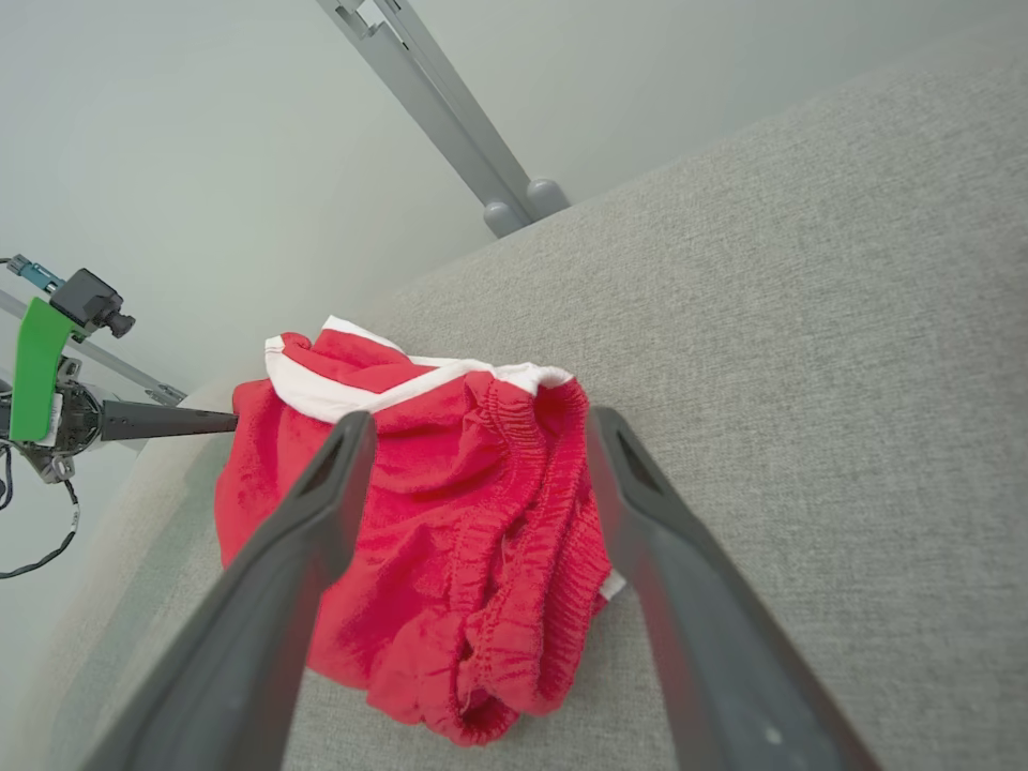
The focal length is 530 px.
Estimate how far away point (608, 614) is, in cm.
17.1
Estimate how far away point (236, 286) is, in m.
0.916
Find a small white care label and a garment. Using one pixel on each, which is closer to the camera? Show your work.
Small white care label: at (48, 440), depth ≈ 31.9 cm
Garment: at (463, 603), depth ≈ 17.0 cm
Compare the depths: 17.0 < 31.9
Closer to the camera: garment
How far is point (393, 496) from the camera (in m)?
0.223
